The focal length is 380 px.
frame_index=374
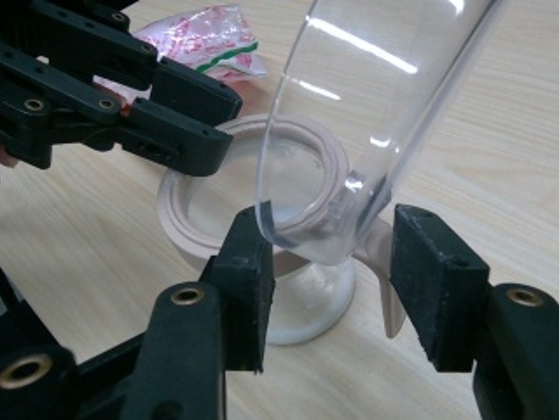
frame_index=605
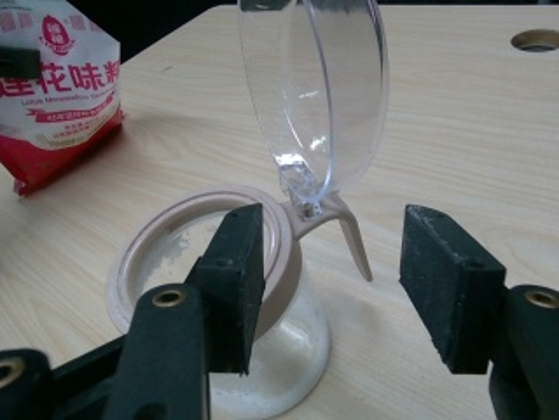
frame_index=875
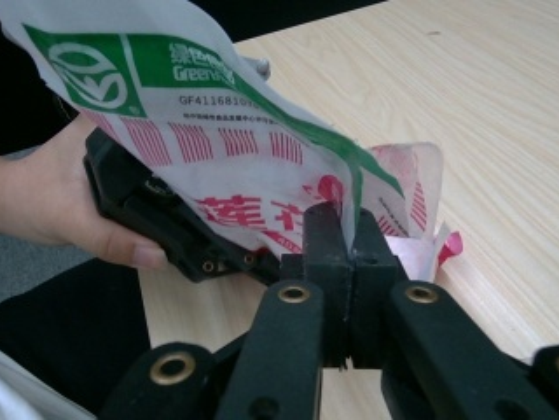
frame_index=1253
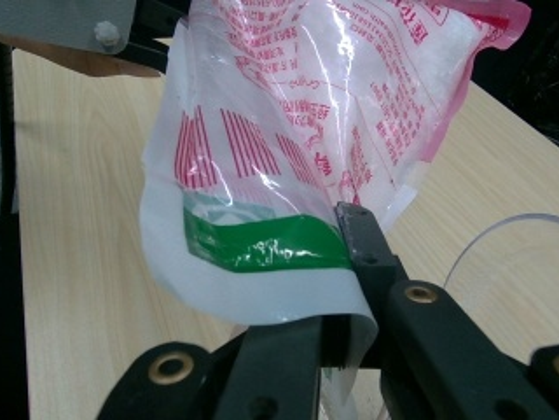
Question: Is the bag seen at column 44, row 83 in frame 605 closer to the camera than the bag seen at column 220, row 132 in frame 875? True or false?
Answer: false

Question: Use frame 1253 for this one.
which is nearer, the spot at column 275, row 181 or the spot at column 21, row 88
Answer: the spot at column 275, row 181

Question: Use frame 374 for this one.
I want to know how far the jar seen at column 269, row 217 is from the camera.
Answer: 3.3 in

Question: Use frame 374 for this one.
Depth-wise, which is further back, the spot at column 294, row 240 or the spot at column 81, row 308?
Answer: the spot at column 81, row 308

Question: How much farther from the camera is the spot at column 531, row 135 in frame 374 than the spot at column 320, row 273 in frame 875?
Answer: 7.0 in

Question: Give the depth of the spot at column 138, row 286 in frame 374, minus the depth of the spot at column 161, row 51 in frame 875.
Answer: 5.5 in

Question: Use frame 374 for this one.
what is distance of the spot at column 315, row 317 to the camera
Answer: 8.2 in

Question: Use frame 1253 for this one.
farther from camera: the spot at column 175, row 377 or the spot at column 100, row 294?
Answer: the spot at column 100, row 294

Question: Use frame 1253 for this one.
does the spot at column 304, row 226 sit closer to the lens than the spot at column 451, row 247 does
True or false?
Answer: true

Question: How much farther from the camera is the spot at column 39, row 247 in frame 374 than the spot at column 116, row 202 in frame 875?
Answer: 4.2 in

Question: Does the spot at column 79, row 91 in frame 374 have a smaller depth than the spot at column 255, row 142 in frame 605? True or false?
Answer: true

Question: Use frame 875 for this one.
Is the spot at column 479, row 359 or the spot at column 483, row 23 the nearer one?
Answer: the spot at column 479, row 359

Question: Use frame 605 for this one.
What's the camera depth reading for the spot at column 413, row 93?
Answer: 13.8 in

